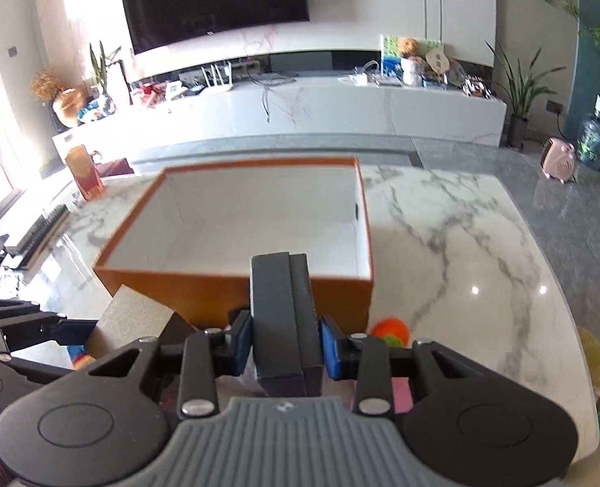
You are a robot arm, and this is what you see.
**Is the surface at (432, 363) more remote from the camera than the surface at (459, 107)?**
No.

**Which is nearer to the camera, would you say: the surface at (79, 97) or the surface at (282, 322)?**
surface at (282, 322)

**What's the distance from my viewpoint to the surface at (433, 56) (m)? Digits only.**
1.33

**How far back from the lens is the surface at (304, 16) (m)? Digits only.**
1.39

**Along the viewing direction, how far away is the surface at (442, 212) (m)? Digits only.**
0.49

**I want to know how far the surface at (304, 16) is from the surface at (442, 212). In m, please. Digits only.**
1.59

